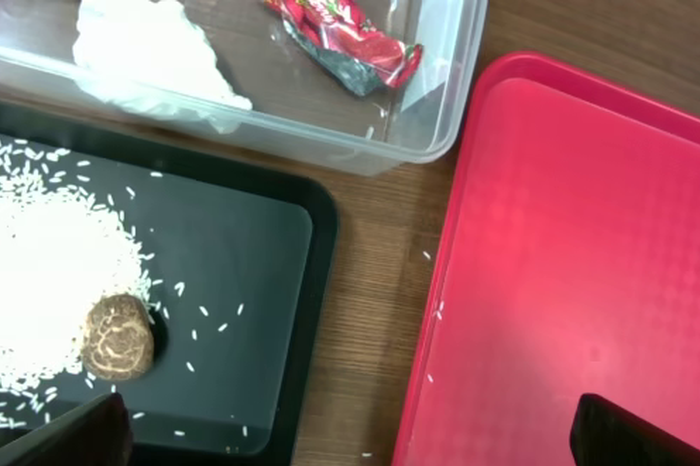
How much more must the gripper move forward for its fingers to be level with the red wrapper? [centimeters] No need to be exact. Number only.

24

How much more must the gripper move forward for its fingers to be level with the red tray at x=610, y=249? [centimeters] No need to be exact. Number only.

25

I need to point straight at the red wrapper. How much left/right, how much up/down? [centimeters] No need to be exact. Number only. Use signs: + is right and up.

1, 6

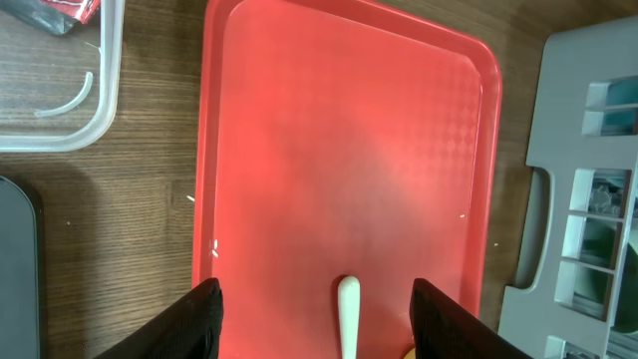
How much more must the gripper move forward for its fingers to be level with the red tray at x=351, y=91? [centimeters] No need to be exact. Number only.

21

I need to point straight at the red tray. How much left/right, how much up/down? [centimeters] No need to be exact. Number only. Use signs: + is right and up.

3, 2

